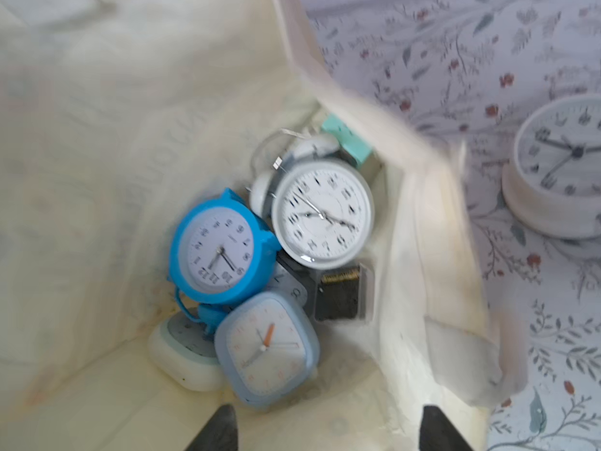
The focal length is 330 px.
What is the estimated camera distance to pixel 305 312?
0.271 m

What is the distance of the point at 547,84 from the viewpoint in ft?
1.115

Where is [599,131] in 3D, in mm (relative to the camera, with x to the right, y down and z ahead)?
(256, -75, 258)

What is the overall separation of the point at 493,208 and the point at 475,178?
0.127 ft

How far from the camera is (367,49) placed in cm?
50.5

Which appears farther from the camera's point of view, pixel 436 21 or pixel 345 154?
pixel 436 21

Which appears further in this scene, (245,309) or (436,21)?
(436,21)

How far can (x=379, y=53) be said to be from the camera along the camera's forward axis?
0.490 meters

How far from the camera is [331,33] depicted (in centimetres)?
56.5

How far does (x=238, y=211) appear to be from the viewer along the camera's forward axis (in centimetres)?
28.0

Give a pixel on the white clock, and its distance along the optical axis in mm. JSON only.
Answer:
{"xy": [322, 216], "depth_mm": 245}

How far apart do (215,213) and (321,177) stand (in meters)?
0.102

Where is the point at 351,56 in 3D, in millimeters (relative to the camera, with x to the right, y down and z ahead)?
(83, -247, 517)

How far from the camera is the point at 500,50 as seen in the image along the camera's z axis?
0.385 m

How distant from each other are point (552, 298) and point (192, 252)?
32.2 cm

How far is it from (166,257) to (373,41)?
0.424 metres

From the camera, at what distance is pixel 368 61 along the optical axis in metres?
0.495

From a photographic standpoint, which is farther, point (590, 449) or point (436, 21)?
point (436, 21)
